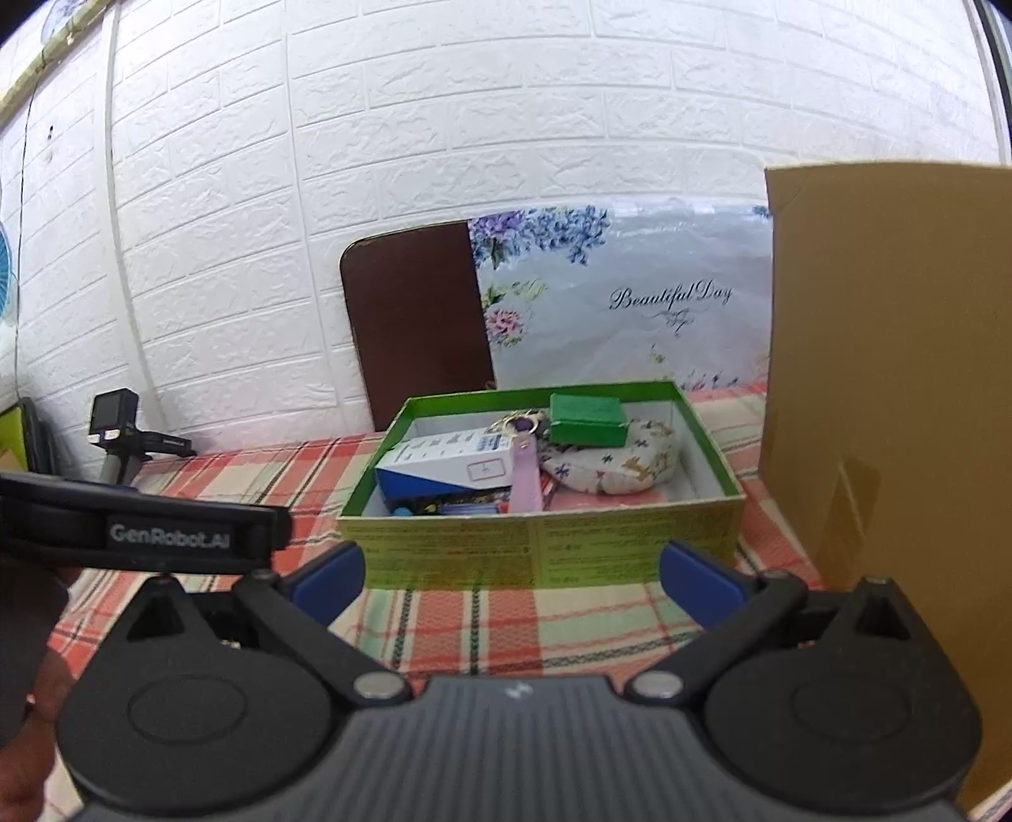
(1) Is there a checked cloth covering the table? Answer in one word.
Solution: Yes
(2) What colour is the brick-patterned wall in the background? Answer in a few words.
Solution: White
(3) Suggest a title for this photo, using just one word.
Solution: Gripper
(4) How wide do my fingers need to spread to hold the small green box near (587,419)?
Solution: Roughly 6.0 cm.
